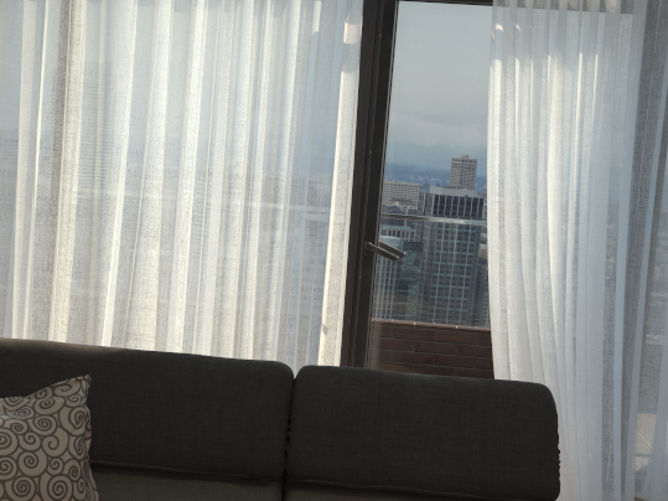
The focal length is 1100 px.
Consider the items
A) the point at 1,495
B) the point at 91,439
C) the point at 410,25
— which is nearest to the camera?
the point at 1,495

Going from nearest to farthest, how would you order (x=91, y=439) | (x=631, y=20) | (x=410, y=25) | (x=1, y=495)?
1. (x=1, y=495)
2. (x=91, y=439)
3. (x=631, y=20)
4. (x=410, y=25)

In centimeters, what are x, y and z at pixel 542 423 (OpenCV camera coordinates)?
(50, 41, 262)

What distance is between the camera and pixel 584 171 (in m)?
4.06

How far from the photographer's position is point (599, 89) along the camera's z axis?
4.09 m

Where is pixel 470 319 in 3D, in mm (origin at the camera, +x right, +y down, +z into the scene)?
(572, 289, 4608)

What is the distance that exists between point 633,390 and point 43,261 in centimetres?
231

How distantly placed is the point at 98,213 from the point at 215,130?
55 cm

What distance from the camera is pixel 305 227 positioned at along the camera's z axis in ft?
13.7

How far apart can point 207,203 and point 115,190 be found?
1.18 ft

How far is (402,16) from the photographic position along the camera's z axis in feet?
15.0

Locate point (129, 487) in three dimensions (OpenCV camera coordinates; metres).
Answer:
(-0.48, 0.56, 2.57)

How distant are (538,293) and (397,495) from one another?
162 centimetres

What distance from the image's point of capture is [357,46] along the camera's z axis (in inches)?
161

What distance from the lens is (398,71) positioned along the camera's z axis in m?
4.58

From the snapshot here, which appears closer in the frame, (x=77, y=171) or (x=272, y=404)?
(x=272, y=404)

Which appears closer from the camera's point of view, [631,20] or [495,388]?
[495,388]

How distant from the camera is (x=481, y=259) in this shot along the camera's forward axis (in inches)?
180

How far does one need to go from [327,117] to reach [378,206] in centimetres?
58

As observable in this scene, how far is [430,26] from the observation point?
14.9 ft

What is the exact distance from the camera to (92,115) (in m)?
4.13

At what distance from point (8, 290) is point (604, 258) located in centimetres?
230
